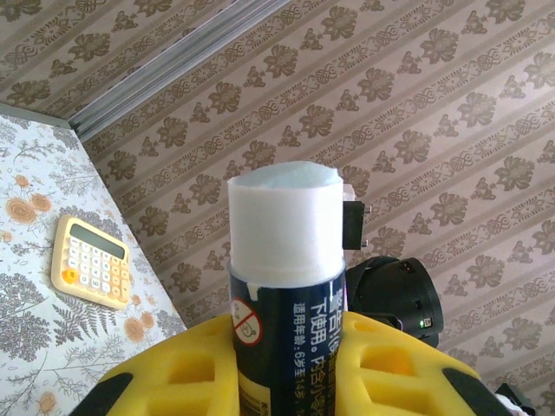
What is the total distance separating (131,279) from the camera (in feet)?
1.95

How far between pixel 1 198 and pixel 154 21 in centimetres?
37.6

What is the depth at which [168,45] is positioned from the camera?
666 millimetres

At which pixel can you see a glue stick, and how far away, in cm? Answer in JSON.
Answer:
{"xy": [286, 295], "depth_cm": 6.4}

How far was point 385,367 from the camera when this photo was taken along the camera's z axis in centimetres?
6.7

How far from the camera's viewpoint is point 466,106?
2.110 feet

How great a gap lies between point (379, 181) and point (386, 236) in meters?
0.11

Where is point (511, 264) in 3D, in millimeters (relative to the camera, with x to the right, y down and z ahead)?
(448, 109, 650)

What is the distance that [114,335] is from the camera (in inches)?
19.43

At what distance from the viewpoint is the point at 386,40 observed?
0.65 meters

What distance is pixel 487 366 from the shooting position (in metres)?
0.67

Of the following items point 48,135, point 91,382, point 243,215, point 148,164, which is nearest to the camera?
point 243,215

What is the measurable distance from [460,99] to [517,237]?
28.9cm

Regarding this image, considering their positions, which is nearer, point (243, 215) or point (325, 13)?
point (243, 215)

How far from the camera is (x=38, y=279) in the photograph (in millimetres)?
430

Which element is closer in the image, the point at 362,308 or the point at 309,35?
the point at 362,308

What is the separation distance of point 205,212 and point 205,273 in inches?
5.13

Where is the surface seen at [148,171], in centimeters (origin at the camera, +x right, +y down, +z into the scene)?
(-28.5, -8.1, 73.0)
